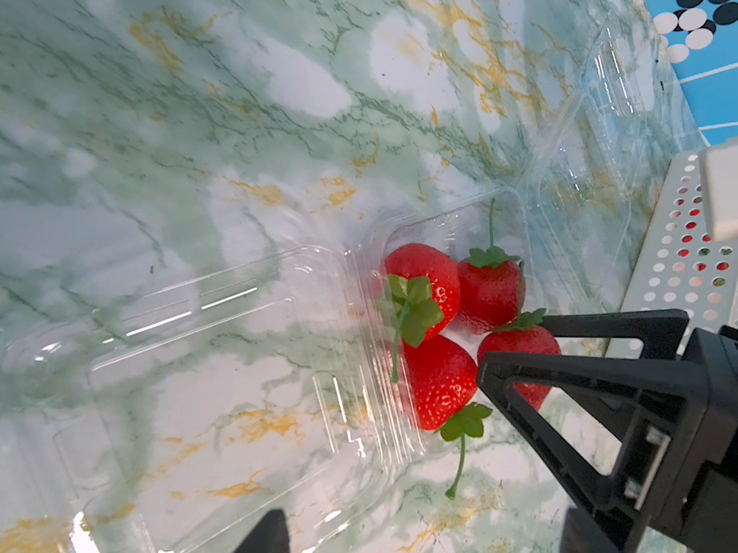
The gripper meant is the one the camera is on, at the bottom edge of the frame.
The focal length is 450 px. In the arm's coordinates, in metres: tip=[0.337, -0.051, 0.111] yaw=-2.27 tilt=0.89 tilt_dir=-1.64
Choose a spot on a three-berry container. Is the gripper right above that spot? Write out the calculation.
Three-berry container: pixel (204, 405)
Spot straight below the gripper: (227, 431)
Error right in the picture ≈ -0.008 m
Error up in the picture ≈ 0.011 m
Picture right, in the arm's axes = (cos(yaw), sin(yaw)) = (cos(-2.27), sin(-2.27)) = (-0.644, -0.765)
Picture up, in the arm's axes = (-sin(yaw), cos(yaw)) = (0.765, -0.644)
Move = error right × picture right + error up × picture up = -0.008 × (-0.644, -0.765) + 0.011 × (0.765, -0.644) = (0.014, -0.001) m
New position = tip + move = (0.337, -0.051) + (0.014, -0.001) = (0.351, -0.052) m
Distance to move = √(0.014² + (-0.001)²) = 0.014 m
Lined up (within 0.02 m)? 0.014 < 0.02, so yes
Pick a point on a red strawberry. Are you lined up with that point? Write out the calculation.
Red strawberry: pixel (437, 262)
Spot straight below the gripper: (227, 431)
Error right in the picture ≈ 0.076 m
Error up in the picture ≈ 0.059 m
Picture right, in the arm's axes = (cos(yaw), sin(yaw)) = (cos(-2.27), sin(-2.27)) = (-0.644, -0.765)
Picture up, in the arm's axes = (-sin(yaw), cos(yaw)) = (0.765, -0.644)
Move = error right × picture right + error up × picture up = 0.076 × (-0.644, -0.765) + 0.059 × (0.765, -0.644) = (-0.004, -0.096) m
New position = tip + move = (0.337, -0.051) + (-0.004, -0.096) = (0.333, -0.147) m
Distance to move = √((-0.004)² + (-0.096)²) = 0.096 m
Lined up (within 0.02 m)? 0.096 ≥ 0.02, so no
